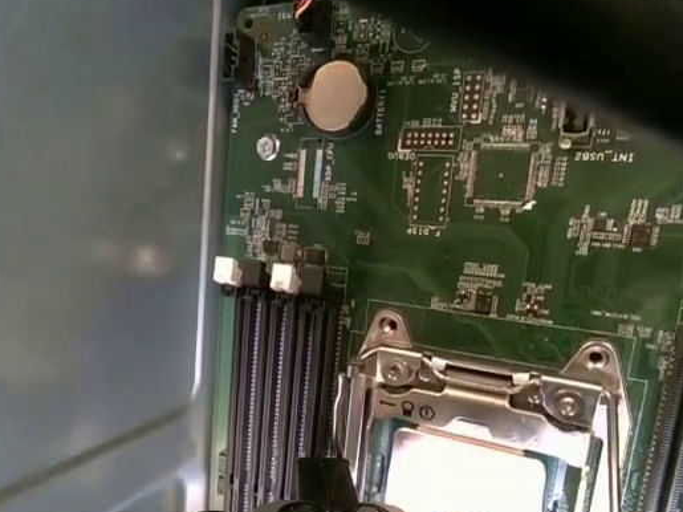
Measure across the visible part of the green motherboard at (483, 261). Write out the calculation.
Real size ≈ 14.0 cm
Edge pixels: (228, 146), (673, 347)
Size in the image = √((673 − 228)² + (347 − 146)²) = 488 px
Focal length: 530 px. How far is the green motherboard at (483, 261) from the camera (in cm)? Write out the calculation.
Depth = focal length × real size ÷ size in the image = 530 × 14.0 ÷ 488 = 15.2 cm
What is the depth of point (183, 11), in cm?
15.3
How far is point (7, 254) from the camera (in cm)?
11.5
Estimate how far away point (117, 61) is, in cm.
13.4
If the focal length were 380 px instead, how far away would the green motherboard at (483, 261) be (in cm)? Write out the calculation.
Depth = focal length × real size ÷ size in the image = 380 × 14.0 ÷ 488 = 10.9 cm
